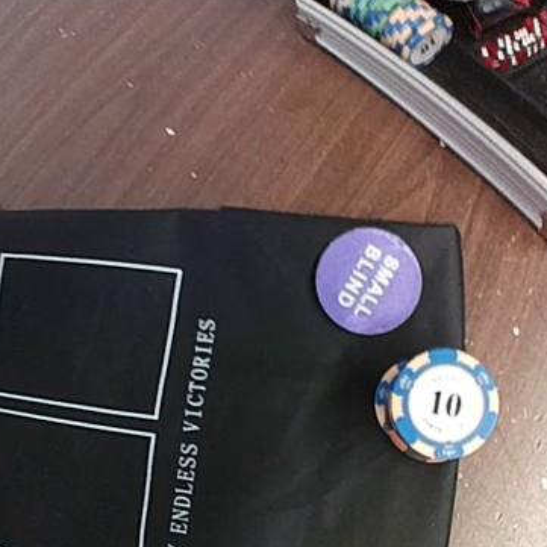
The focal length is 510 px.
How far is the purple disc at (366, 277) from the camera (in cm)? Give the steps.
Physical size: about 4.7 cm
Edge pixels: (331, 242), (407, 318)
Size in pixels = sqrt((407 - 331)^2 + (318 - 242)^2) = 107 px
Distance from the camera = focal length * physical size / size in pixels = 510 * 4.7 / 107 = 22.4 cm
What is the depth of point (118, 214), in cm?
24.2
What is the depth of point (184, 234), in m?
0.24
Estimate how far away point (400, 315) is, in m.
0.22
